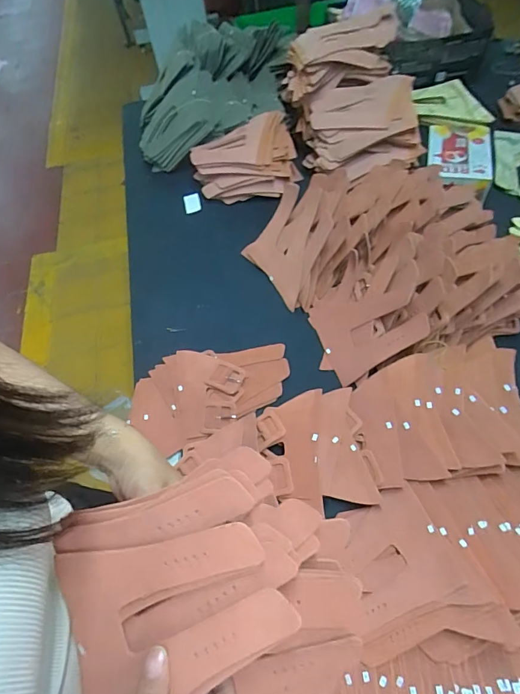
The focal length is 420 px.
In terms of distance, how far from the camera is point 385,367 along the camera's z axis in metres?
0.571

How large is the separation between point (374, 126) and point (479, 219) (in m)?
0.247

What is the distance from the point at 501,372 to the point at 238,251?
1.606 ft

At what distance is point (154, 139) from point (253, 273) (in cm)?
41.4

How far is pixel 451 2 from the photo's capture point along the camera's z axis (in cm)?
103.5

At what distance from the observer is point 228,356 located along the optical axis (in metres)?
0.662

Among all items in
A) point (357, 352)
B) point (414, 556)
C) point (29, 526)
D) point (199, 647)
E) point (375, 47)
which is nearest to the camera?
point (29, 526)

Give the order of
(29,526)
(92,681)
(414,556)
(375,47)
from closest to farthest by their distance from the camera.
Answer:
(29,526), (92,681), (414,556), (375,47)

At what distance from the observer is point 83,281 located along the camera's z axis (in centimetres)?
175.7

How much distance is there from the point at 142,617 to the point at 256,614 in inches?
3.34

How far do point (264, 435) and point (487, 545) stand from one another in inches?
11.07

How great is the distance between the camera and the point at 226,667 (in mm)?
264

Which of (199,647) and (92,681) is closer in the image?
(199,647)

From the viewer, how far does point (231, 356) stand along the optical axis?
26.00 inches

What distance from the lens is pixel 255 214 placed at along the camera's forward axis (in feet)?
2.724

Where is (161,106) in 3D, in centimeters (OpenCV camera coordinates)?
(-21.5, -52.3, 90.7)

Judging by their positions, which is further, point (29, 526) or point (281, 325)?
point (281, 325)

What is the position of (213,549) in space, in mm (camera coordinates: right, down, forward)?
(-32, 139, 285)

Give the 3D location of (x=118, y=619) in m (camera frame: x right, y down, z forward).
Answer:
(-0.100, 0.192, 0.291)

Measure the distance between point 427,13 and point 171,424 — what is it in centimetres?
114.1

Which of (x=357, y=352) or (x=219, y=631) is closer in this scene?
(x=219, y=631)

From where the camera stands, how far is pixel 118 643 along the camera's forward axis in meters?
0.290

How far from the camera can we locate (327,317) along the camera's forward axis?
66.9 cm
